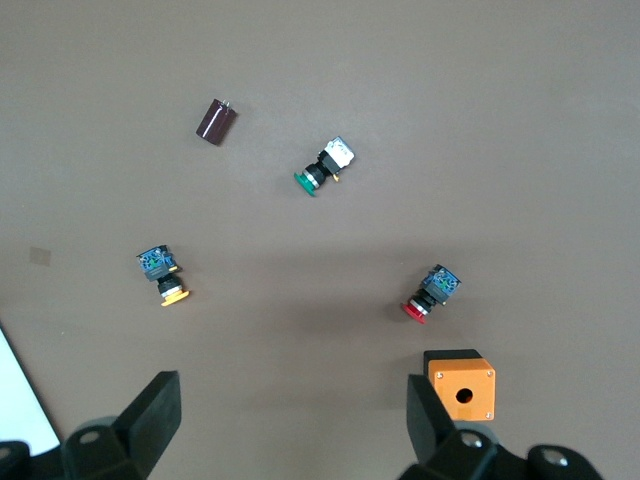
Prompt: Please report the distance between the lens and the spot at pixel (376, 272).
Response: Depth: 0.537 m.

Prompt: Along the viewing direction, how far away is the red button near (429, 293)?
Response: That's 0.513 m.

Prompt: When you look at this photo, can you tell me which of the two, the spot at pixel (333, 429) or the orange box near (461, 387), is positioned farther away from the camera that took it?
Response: The spot at pixel (333, 429), by depth.

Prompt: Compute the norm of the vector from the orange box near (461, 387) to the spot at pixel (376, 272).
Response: About 0.183 m apart.

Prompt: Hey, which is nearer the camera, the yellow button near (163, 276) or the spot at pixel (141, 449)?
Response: The spot at pixel (141, 449) is the nearer one.

